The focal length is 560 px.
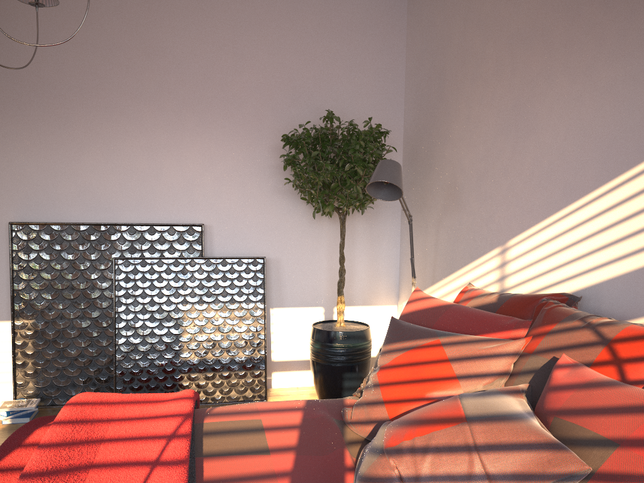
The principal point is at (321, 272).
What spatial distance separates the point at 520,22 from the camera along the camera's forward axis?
2.70 m

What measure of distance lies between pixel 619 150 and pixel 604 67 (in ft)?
1.13

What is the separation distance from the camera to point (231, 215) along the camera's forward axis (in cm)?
403

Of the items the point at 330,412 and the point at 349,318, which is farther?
the point at 349,318

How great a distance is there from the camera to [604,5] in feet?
7.05

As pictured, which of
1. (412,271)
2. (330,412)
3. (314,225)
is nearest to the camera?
(330,412)

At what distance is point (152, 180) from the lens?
3887mm

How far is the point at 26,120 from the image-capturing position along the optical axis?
3.67 meters

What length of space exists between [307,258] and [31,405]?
2.08 meters

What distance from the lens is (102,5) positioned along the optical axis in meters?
3.70

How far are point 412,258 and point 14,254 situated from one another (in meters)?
2.59

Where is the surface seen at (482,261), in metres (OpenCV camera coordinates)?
(0.89, -0.06, 3.08)

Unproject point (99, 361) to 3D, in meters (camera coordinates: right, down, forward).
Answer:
(-1.52, 0.61, 3.81)

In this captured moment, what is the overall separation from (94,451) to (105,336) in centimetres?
221

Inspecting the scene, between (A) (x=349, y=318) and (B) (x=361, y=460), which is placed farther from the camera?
(A) (x=349, y=318)

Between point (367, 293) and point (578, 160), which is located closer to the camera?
point (578, 160)

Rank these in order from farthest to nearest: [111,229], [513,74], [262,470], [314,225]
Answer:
1. [314,225]
2. [111,229]
3. [513,74]
4. [262,470]

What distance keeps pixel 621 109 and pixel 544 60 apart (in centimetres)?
58

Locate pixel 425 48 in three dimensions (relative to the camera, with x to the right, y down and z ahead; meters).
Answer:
(0.71, -1.53, 3.82)

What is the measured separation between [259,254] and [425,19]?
2.00 metres

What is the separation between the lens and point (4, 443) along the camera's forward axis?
196 centimetres

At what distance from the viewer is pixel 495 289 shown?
295cm

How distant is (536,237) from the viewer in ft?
8.51
